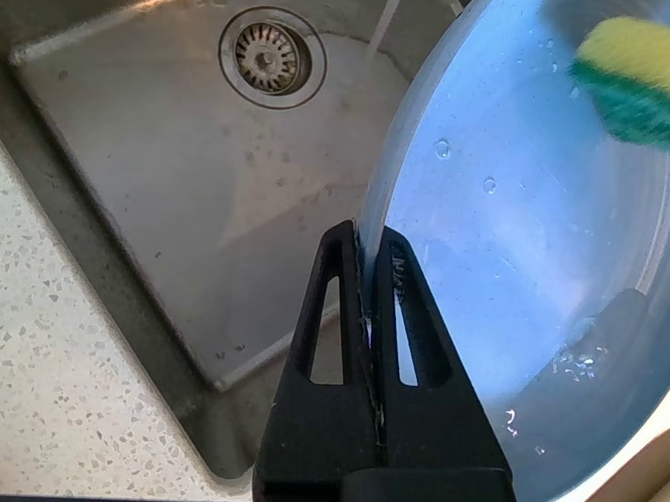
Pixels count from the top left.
Operator: Compare pixel (359, 44) with pixel (208, 297): which one is closer to the camera?
A: pixel (208, 297)
B: pixel (359, 44)
Robot: A: pixel (208, 297)
Operator: Let me know the depth of pixel (84, 317).
A: 23.6 cm
B: 14.6 cm
Robot: A: 23.6 cm
Operator: Would the round metal drain strainer at pixel (272, 57) be more than 88 cm from the camera in this shot?
A: Yes
B: No
Robot: B: No
